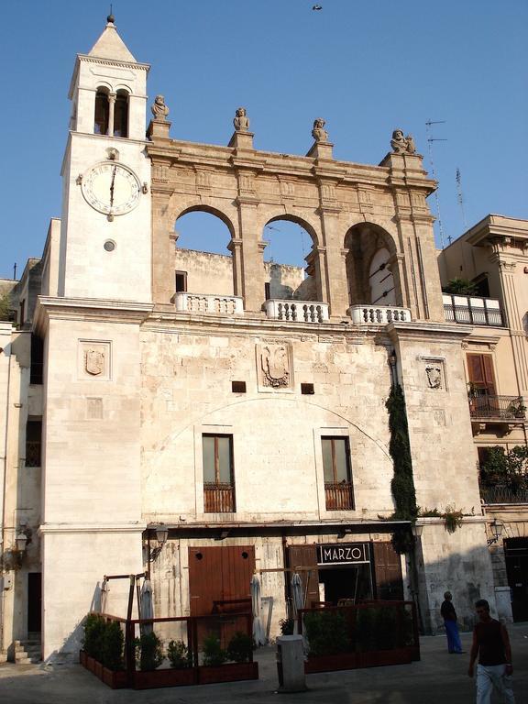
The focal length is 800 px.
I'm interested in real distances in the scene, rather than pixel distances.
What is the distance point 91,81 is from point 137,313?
8567 millimetres

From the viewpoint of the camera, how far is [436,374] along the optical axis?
87.3ft

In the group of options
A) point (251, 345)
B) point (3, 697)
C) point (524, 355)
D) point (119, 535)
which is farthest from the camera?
point (524, 355)

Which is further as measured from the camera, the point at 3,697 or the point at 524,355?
the point at 524,355

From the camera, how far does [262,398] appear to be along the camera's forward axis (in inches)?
976

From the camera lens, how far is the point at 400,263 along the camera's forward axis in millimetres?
28844

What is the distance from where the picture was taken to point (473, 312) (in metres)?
31.5

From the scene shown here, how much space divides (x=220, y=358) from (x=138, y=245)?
4449 millimetres

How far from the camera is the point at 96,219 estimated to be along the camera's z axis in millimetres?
25094

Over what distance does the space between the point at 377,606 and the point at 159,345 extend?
10541 millimetres

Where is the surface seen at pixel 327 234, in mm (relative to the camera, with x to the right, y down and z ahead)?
(2248, -4156, 28156)

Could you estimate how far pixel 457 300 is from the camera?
31547 millimetres

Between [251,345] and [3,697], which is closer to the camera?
[3,697]

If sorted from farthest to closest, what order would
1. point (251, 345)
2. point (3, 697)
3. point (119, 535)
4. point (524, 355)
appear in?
point (524, 355)
point (251, 345)
point (119, 535)
point (3, 697)

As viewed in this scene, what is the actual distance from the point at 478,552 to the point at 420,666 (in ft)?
28.6

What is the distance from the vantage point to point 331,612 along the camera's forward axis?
16797 mm

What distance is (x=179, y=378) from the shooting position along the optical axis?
24031 millimetres

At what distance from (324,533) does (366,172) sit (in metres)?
13.4

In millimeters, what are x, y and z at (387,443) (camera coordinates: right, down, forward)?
(3961, 2930, 25641)

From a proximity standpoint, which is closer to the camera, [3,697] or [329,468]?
[3,697]

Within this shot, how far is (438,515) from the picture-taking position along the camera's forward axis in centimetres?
2477

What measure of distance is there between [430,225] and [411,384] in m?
6.92

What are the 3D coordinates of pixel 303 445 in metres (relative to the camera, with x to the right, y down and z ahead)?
(1.24, 2.89, 24.78)
